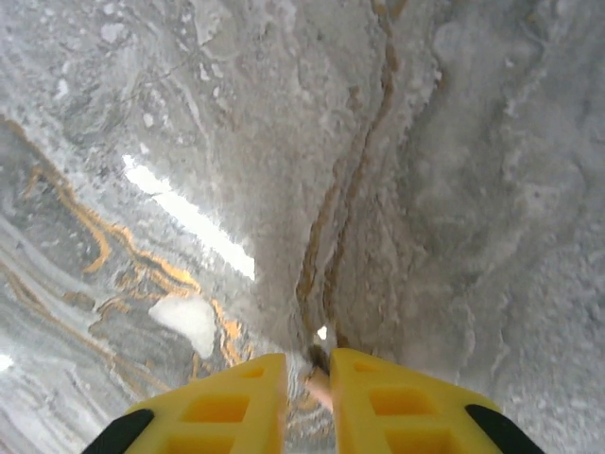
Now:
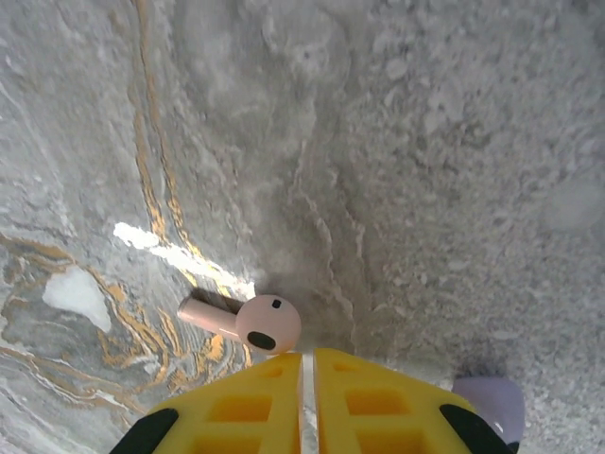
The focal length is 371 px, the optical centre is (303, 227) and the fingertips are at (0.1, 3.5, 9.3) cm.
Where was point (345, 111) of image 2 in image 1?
[546, 253]
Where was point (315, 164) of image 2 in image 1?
[492, 286]
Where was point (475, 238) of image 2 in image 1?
out of view
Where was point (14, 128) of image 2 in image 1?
[191, 154]
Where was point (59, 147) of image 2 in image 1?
[232, 187]
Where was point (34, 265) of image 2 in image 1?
[153, 280]
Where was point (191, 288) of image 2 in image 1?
[311, 348]
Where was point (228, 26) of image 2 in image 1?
[472, 141]
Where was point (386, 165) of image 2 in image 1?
[559, 307]
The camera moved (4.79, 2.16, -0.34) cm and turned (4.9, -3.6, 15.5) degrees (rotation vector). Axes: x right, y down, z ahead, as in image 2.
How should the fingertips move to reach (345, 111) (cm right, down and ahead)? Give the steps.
Same point in image 1: (546, 253)
Lens distortion: small
Corrected for the turn = (546, 253) rotated by (-4.9, 3.6, -15.5) degrees = (583, 214)
Disparity in x = 583 - 345 = 238 px
Pixels from centre = 583 - 303 = 280 px
Depth = (focal length * move right - pixels from centre * move ahead) / disparity = (371 * 4.79 - 280 * (-0.34)) / 238 = (1777.09 - (-95.2)) / 238 = 1872.29 / 238 = 7.9 cm
Right of the camera = (x - centre x) * depth / focal length = (345 - 303) * 7.9 / 371 = 0.9 cm
Down from the camera = (y - centre y) * depth / focal length = (111 - 227) * 7.9 / 371 = -2.5 cm
From the fingertips = (right, down, depth) - fingertips = (0.9, -2.5, 7.9) - (0.1, 3.5, 9.3) = (0.8, -6.0, -1.4) cm
Would the fingertips close on that exact spot? no
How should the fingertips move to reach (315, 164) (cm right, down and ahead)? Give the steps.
Same point in image 1: (492, 286)
Lens distortion: small
Corrected for the turn = (492, 286) rotated by (-4.9, 3.6, -15.5) degrees = (538, 263)
Disparity in x = 538 - 315 = 223 px
Pixels from centre = 538 - 303 = 235 px
Depth = (focal length * move right - pixels from centre * move ahead) / disparity = (371 * 4.79 - 235 * (-0.34)) / 223 = (1777.09 - (-79.9)) / 223 = 1856.99 / 223 = 8.3 cm
Right of the camera = (x - centre x) * depth / focal length = (315 - 303) * 8.3 / 371 = 0.3 cm
Down from the camera = (y - centre y) * depth / focal length = (164 - 227) * 8.3 / 371 = -1.4 cm
From the fingertips = (right, down, depth) - fingertips = (0.3, -1.4, 8.3) - (0.1, 3.5, 9.3) = (0.2, -4.9, -1.0) cm
Would the fingertips close on that exact spot? no
